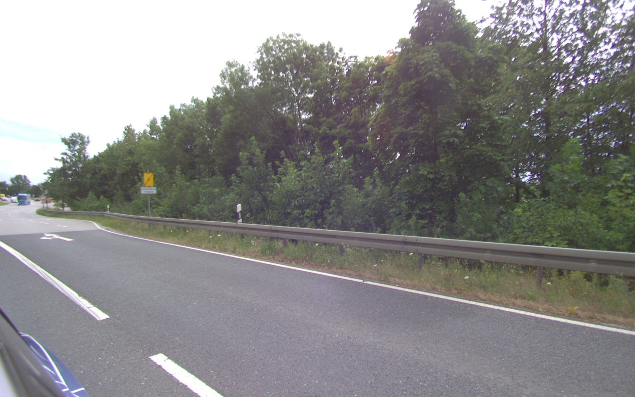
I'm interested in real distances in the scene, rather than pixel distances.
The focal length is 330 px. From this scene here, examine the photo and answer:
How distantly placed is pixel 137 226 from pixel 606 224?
1677 cm

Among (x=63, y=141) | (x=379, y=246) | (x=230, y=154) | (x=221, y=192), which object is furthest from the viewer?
(x=63, y=141)

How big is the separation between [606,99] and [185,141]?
93.8 feet

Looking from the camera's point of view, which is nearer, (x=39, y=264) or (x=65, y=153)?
(x=39, y=264)

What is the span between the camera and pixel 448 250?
228 inches

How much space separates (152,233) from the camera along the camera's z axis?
1416 centimetres

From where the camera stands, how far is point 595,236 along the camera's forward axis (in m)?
6.39

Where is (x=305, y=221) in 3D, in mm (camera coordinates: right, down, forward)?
(-244, 758, 10509)

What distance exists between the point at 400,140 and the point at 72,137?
51170 millimetres

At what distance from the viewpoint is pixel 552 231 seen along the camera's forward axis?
266 inches

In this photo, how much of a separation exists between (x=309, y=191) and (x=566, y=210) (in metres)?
6.61

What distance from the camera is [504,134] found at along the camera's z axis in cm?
827

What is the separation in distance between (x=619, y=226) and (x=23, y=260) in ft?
43.6

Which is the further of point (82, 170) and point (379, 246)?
point (82, 170)

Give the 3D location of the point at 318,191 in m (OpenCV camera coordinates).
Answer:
(0.19, -0.20, 10.52)

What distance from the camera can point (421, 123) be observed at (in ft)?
26.6

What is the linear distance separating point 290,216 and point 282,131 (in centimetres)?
1508

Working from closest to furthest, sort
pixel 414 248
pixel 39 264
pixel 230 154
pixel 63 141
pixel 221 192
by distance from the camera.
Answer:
pixel 414 248, pixel 39 264, pixel 221 192, pixel 230 154, pixel 63 141

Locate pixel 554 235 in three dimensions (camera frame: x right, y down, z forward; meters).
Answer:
(4.76, 0.73, 6.51)

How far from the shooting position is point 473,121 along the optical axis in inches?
340

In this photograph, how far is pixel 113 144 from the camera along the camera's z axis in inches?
1906

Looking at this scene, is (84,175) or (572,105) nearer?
(572,105)

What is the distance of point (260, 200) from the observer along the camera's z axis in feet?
43.8
